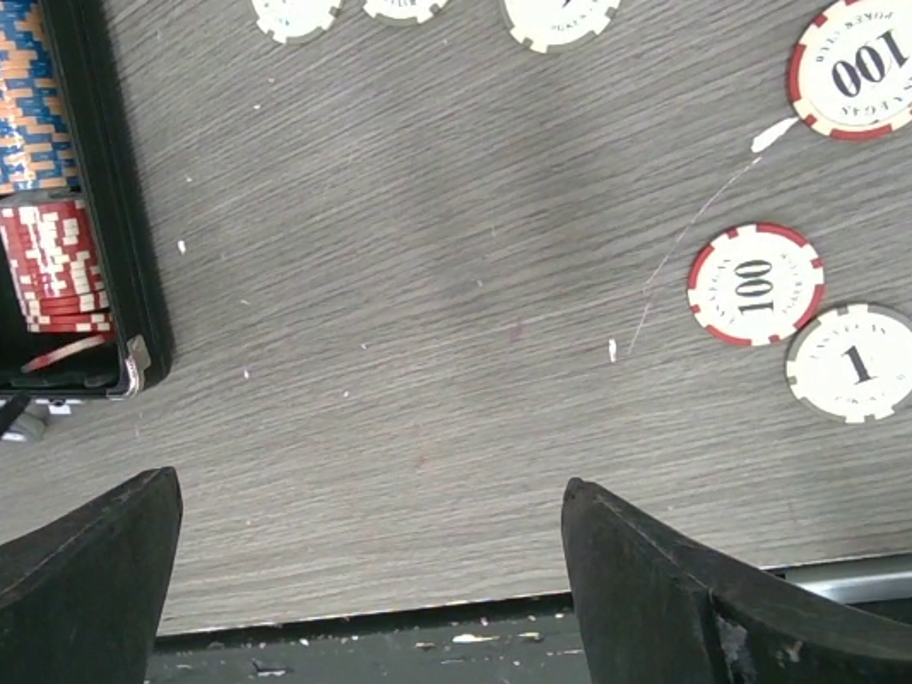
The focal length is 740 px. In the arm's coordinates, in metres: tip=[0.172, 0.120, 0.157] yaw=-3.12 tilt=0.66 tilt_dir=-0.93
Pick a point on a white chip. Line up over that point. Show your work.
White chip: at (858, 366)
Spot straight below the gripper: (538, 332)
Gap right in the image ≈ 0.104 m
Gap up in the image ≈ 0.000 m
Image right, in the arm's axes = (cos(yaw), sin(yaw)) = (cos(-3.12), sin(-3.12)) = (-1.000, -0.022)
Image up, in the arm's axes = (-sin(yaw), cos(yaw)) = (0.022, -1.000)
Move = gap right × image right + gap up × image up = 0.104 × (-1.000, -0.022) + 0.000 × (0.022, -1.000) = (-0.104, -0.002) m
Goal = tip + move = (0.172, 0.120) + (-0.104, -0.002) = (0.068, 0.118) m
Distance to move = √((-0.104)² + (-0.002)²) = 0.104 m
Lined up before the move (within 0.02 m)? 0.104 ≥ 0.02, so no
